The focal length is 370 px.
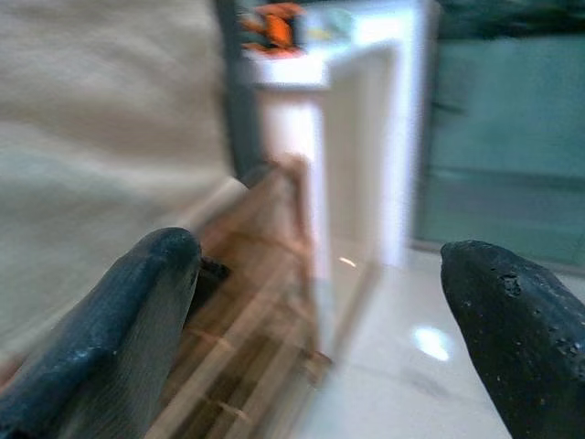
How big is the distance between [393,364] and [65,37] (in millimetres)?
960

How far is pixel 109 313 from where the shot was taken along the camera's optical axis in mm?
61

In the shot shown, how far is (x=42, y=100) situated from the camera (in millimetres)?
289

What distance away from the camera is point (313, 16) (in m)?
0.862

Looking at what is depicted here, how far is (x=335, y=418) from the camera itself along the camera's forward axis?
0.858 metres

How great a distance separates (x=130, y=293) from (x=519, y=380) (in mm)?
74

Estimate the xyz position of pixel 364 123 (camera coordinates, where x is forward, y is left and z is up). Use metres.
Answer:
(0.858, -0.160, 0.208)

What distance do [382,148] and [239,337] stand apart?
63.4 centimetres

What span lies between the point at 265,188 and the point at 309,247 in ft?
0.713

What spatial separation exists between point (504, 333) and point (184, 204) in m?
0.402

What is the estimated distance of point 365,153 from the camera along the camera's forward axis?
89.4 centimetres

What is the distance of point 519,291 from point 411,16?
1.018m

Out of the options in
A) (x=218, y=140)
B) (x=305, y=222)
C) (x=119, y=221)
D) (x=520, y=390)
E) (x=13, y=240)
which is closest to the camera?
(x=520, y=390)

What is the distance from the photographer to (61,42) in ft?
0.966

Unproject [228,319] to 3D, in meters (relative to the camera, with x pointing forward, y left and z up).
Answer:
(0.581, 0.102, -0.164)

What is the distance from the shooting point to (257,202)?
1.902 ft

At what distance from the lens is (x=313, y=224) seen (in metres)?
0.753

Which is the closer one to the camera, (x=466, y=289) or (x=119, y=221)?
(x=466, y=289)

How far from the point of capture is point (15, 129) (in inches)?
10.92

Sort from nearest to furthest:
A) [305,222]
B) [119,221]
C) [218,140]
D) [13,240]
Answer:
[13,240] < [119,221] < [218,140] < [305,222]

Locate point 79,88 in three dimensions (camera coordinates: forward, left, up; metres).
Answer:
(0.311, 0.181, 0.106)

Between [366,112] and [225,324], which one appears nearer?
[225,324]

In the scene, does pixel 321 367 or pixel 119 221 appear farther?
pixel 321 367
